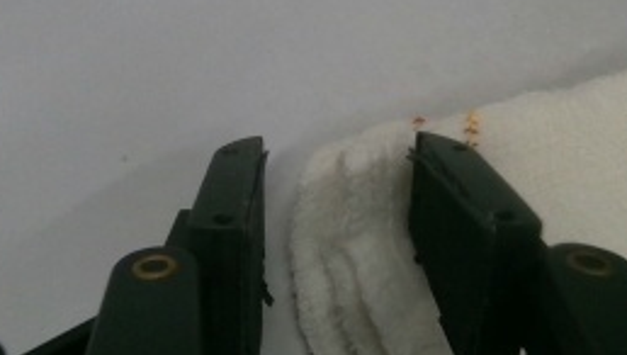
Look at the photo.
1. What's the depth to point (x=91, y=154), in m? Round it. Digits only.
0.11
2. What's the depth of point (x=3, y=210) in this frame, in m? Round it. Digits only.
0.10
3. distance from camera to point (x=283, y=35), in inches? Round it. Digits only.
5
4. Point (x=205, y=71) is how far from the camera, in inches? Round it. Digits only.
5
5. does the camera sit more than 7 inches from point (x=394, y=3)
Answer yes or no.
no
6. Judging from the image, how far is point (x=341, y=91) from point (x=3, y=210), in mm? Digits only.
79
